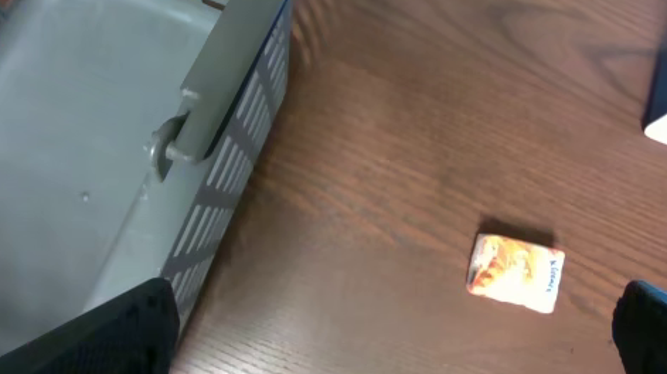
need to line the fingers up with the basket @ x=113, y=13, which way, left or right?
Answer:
left
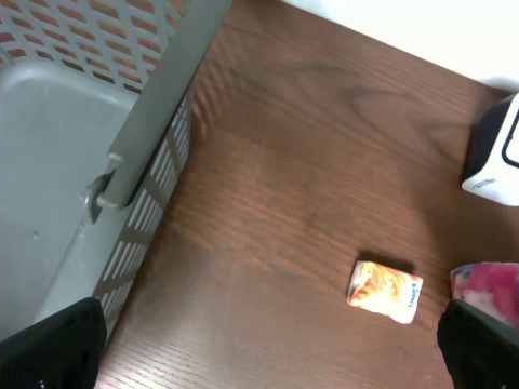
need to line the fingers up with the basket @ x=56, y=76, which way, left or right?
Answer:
left
